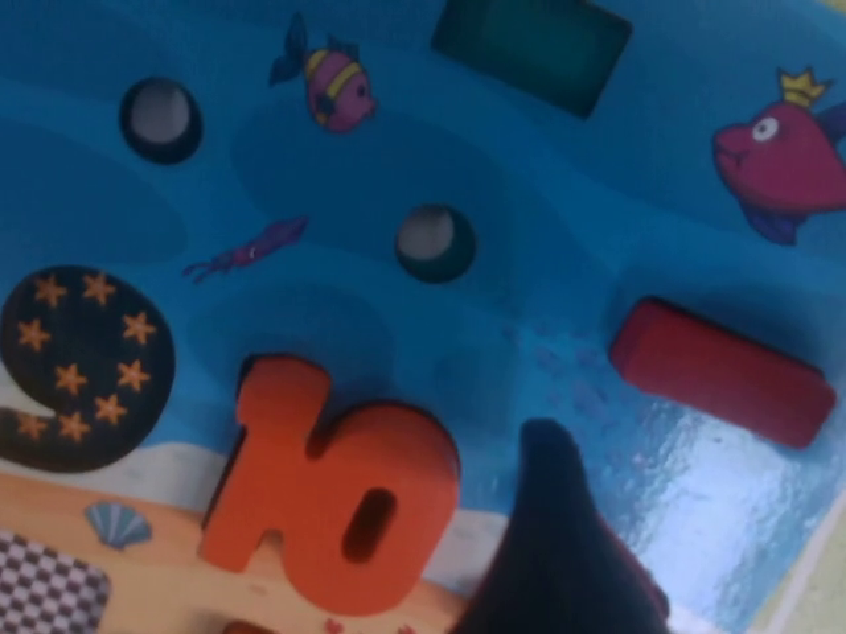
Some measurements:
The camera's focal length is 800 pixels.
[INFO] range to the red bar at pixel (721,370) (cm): 13.0
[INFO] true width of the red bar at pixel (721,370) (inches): 0.5
